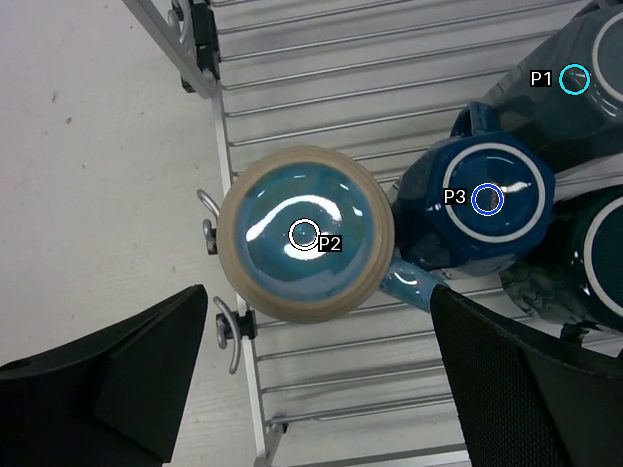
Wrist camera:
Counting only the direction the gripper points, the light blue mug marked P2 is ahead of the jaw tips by 3 centimetres.
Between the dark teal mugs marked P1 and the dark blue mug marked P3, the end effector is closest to the dark blue mug.
